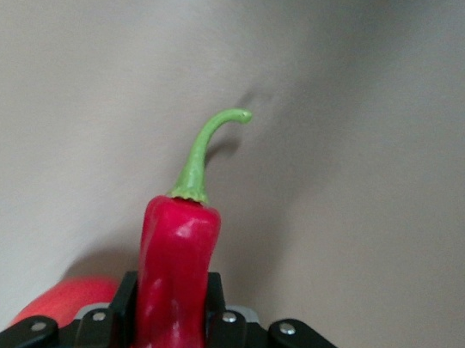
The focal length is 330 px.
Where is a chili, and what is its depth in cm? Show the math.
Location: (174, 287)
Edge pixels: (142, 235), (213, 249)
Apparent size = √((213 - 142)² + (249 - 235)²) = 72 px
Physical size ≈ 3.1 cm
Depth = focal length × physical size / apparent size = 330 × 3.1 / 72 = 14.2 cm
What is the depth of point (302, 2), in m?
0.184
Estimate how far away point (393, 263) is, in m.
0.199
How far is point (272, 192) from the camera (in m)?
0.197
